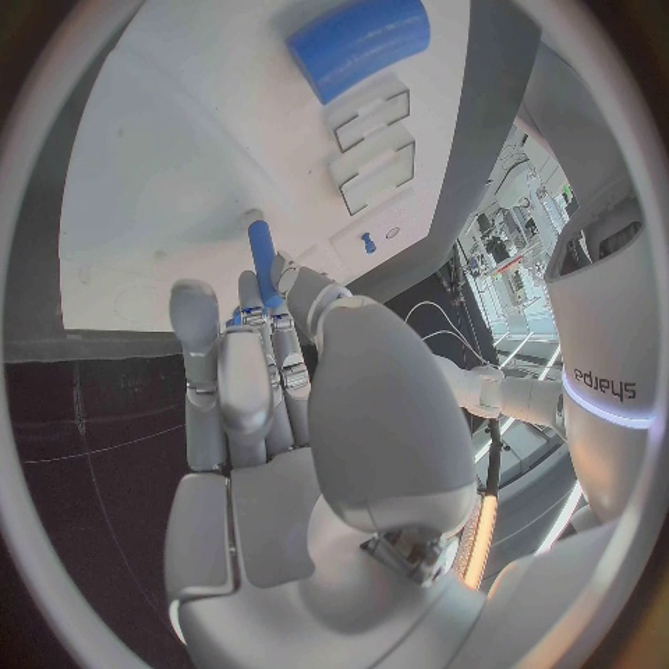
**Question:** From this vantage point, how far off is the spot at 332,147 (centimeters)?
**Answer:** 11.3 centimeters from the camera.

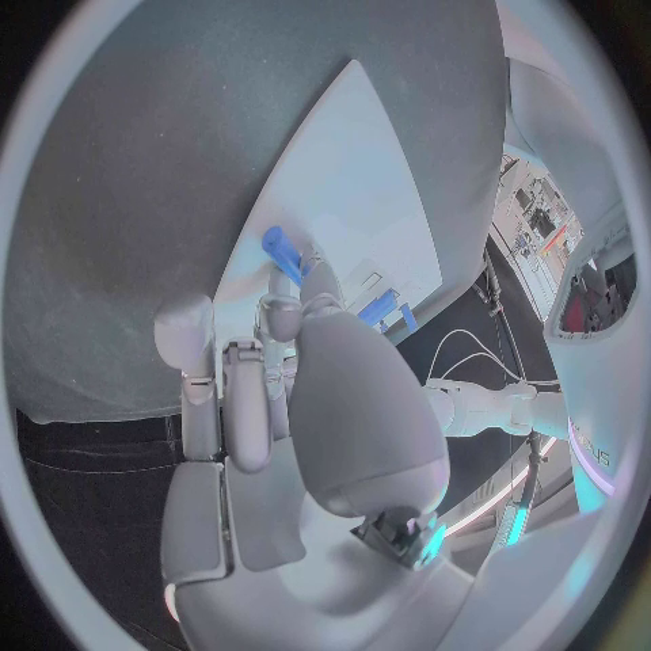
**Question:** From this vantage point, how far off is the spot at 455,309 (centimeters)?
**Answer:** 65.6 centimeters from the camera.

